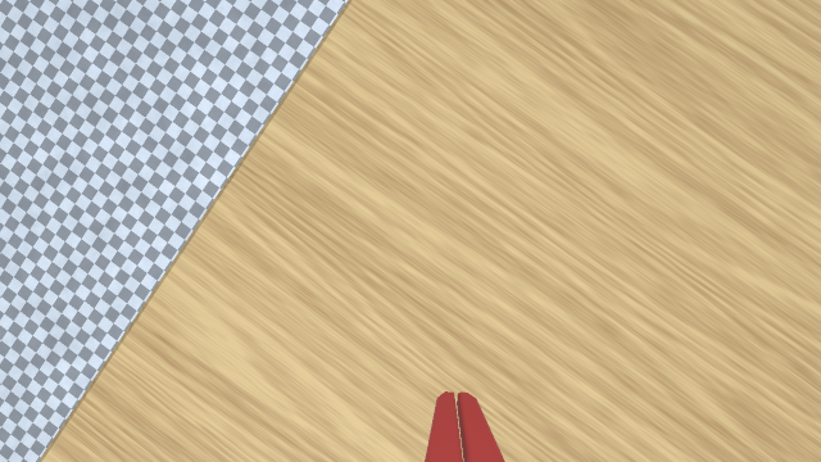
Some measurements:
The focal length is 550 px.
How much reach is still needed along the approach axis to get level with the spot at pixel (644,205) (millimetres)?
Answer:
about 84 mm
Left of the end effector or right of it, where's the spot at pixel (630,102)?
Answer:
right
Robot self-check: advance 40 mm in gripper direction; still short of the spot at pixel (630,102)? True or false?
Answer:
true
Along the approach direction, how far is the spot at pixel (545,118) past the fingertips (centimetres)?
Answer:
about 9.7 cm
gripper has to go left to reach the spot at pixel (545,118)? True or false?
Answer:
false
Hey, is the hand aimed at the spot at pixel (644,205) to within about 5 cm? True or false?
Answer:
false
